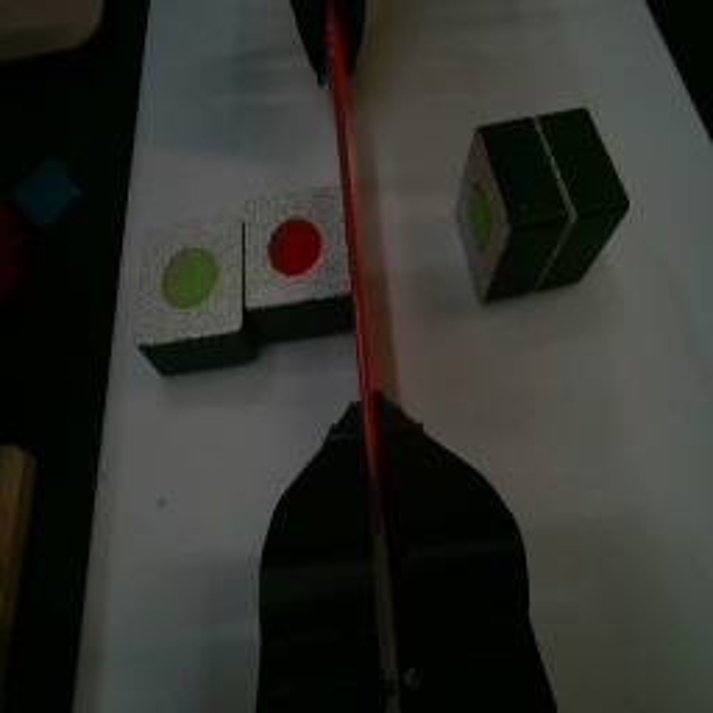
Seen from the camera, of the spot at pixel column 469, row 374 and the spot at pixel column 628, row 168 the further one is the spot at pixel column 628, row 168.
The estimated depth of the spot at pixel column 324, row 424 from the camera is 5.8 inches.
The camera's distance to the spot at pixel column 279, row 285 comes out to 5.5 inches.
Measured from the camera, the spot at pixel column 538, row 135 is 5.3 inches away.
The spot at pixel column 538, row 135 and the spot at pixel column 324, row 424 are 3.9 inches apart.
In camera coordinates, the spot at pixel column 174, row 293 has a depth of 5.6 inches.
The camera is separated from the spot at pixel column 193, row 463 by 5.6 inches.
